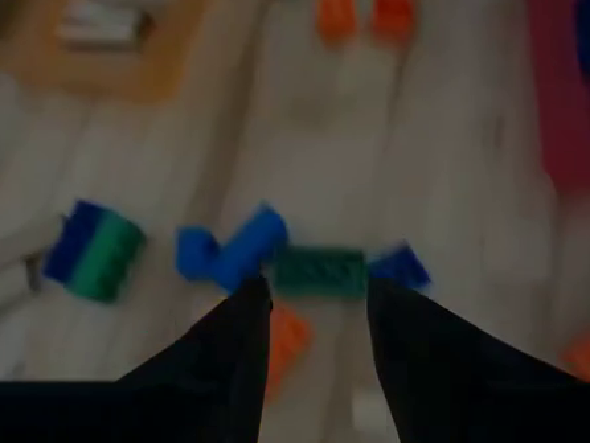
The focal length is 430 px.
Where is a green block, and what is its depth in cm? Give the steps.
Location: (320, 270)
Edge pixels: (270, 271), (366, 273)
Size in pixels = √((366 − 270)² + (273 − 271)²) = 96 px
Physical size ≈ 6.7 cm
Distance = focal length × physical size ÷ size in pixels = 430 × 6.7 ÷ 96 = 30.0 cm
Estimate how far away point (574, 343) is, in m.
0.288
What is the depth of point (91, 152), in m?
0.371
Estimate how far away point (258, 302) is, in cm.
8.7
